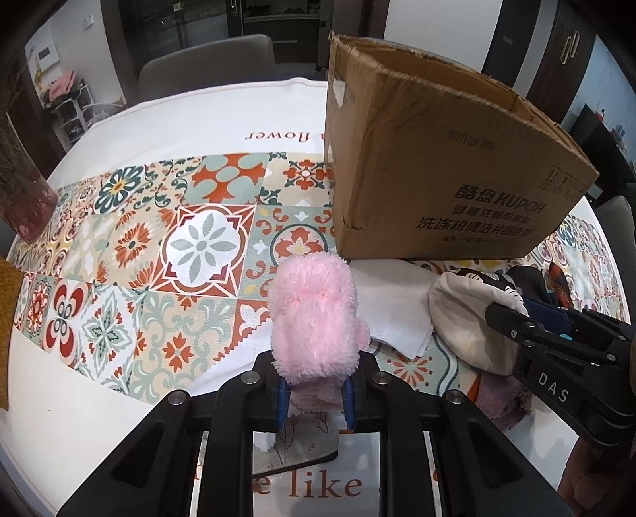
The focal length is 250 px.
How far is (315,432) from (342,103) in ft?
0.702

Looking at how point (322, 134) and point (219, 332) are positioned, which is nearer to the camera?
point (219, 332)

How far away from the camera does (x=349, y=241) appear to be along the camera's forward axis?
17.6 cm

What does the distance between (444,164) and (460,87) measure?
0.170 meters

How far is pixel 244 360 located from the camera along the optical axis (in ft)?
0.545

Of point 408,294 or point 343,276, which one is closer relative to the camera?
point 343,276

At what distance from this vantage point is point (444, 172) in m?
0.115

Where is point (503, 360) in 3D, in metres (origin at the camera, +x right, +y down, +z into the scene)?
(0.145, 0.070, 0.137)

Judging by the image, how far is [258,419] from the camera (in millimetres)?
63

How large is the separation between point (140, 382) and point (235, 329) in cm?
10.2

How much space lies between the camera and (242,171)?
26.0cm

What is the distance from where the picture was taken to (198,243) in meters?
0.213

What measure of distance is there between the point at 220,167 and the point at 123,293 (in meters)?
0.184

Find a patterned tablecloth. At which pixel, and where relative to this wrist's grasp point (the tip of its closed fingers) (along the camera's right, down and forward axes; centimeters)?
(159, 247), offset (-15.4, -5.8, 7.6)

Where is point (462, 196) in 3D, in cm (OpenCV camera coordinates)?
(9.5, -4.8, 13.1)

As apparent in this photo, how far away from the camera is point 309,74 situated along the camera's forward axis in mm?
2106

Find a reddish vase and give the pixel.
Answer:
(24, 199)

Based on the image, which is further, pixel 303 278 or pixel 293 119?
pixel 293 119

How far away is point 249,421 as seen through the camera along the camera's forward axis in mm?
62
